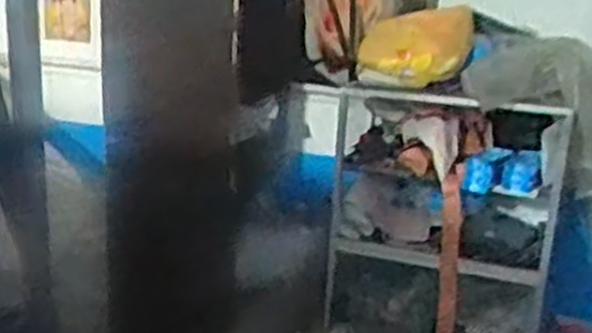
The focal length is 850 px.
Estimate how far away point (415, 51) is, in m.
1.646
